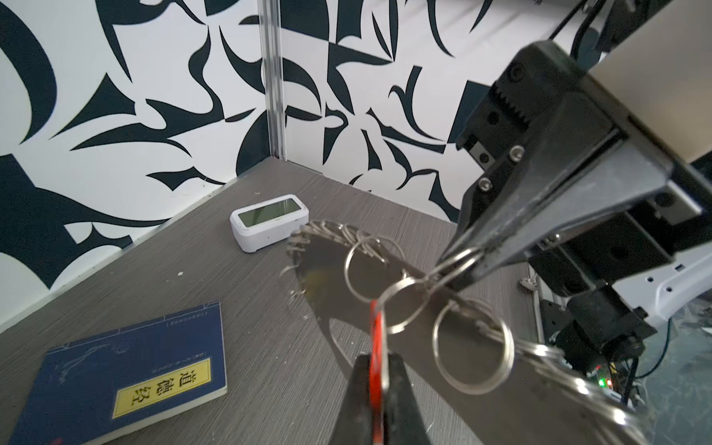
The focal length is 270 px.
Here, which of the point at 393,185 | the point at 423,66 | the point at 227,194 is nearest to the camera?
the point at 423,66

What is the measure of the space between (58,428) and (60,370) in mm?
68

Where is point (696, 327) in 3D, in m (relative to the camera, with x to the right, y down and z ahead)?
(0.684, 0.199, 0.492)

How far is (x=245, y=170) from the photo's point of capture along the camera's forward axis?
0.748 meters

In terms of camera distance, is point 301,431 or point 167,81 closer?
point 301,431

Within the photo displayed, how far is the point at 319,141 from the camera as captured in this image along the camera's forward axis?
2.539ft

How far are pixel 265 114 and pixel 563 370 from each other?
0.806 metres

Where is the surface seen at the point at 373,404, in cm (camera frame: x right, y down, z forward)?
(0.5, 4.4, 7.0)

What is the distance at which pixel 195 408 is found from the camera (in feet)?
1.112

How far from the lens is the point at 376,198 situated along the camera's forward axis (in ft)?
2.309

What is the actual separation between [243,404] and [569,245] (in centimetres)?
38.3

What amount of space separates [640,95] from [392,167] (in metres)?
0.631

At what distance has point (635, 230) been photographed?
0.103 metres

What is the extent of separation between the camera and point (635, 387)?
1.302 ft

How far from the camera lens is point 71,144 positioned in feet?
1.366

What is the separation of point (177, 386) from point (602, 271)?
0.426m

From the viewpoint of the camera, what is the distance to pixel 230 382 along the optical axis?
0.362 metres

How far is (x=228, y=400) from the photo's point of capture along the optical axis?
0.347m

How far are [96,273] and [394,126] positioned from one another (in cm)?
62.1

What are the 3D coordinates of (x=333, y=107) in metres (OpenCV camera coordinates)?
(-0.057, -0.280, 0.705)

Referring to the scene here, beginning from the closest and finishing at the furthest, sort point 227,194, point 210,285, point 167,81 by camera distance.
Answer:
point 210,285 → point 167,81 → point 227,194

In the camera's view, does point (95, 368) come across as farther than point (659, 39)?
Yes

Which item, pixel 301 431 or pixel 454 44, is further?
pixel 454 44
